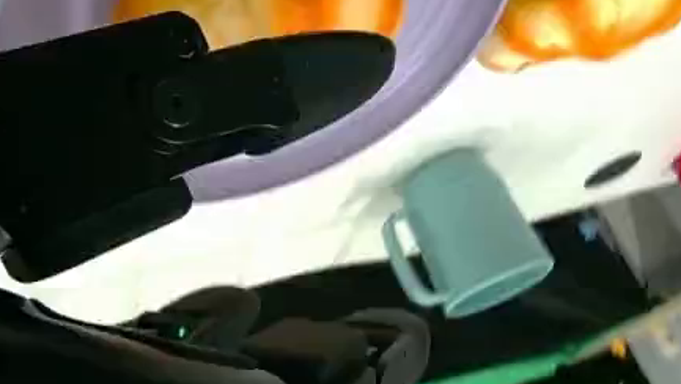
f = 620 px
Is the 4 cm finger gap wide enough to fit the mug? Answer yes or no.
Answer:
No
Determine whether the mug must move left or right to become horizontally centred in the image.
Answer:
Left
